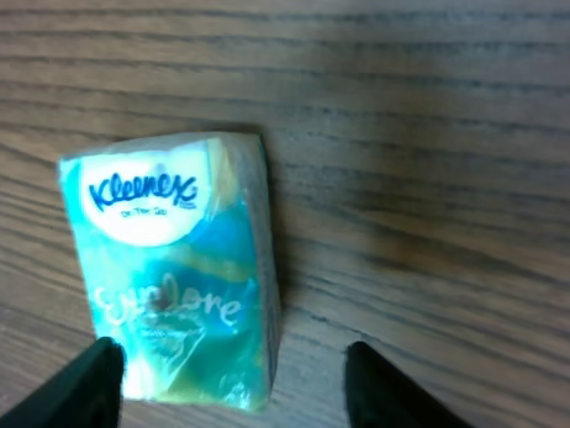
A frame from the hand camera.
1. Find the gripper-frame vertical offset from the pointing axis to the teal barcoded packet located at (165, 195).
up by 3.5 cm
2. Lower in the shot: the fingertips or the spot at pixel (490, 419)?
the spot at pixel (490, 419)
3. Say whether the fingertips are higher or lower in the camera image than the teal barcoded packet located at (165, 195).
lower
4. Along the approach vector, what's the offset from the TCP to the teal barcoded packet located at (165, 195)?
approx. 1.8 cm
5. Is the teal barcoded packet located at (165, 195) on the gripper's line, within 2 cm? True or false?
false
